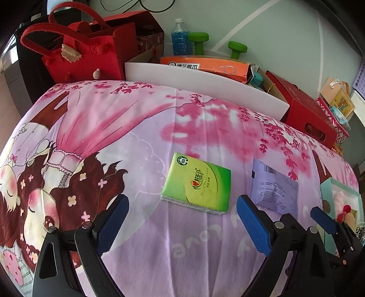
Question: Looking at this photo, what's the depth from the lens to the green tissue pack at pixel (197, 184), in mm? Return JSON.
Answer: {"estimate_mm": 125}

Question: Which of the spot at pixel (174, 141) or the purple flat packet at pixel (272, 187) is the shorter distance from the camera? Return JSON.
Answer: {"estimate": "purple flat packet at pixel (272, 187)"}

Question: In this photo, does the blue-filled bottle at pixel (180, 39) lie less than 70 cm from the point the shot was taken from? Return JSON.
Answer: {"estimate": true}

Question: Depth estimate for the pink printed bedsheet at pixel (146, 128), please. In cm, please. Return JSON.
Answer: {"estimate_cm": 18.4}

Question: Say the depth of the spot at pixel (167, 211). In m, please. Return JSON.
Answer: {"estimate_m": 0.126}

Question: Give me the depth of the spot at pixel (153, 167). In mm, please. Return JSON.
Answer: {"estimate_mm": 151}

